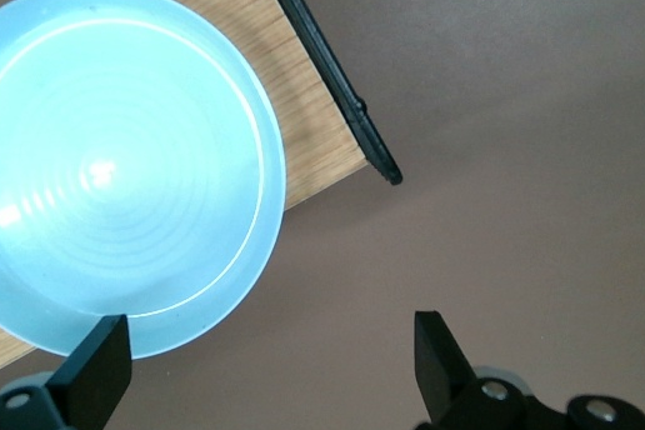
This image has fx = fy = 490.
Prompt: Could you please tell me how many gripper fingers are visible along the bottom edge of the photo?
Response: There are two gripper fingers visible.

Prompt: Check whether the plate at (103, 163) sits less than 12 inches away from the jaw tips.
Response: Yes.

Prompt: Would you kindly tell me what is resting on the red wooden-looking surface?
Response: The wood-grain surface is light brown, not red; a round light blue dish rests on it.

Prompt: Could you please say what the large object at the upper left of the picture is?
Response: A round, shiny plate or shallow dish.

